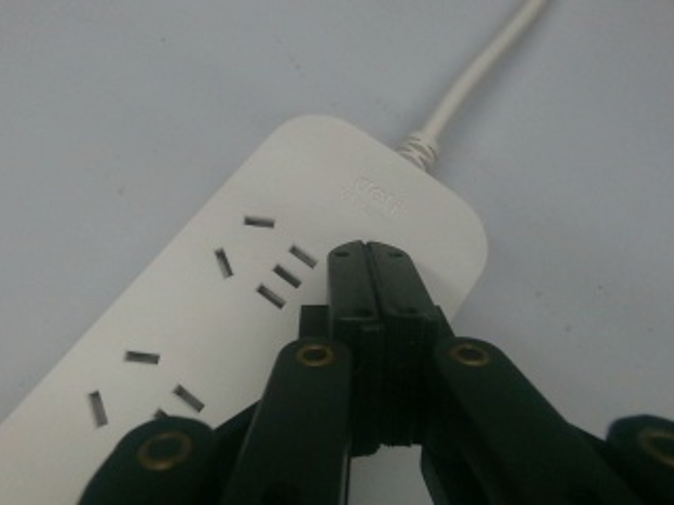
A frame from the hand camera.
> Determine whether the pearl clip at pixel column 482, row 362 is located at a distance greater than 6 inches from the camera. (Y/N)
I can't spot any pearl clip.
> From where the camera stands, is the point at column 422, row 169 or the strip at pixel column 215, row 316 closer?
The strip at pixel column 215, row 316
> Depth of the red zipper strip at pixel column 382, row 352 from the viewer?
The camera can't see the red zipper strip from here.
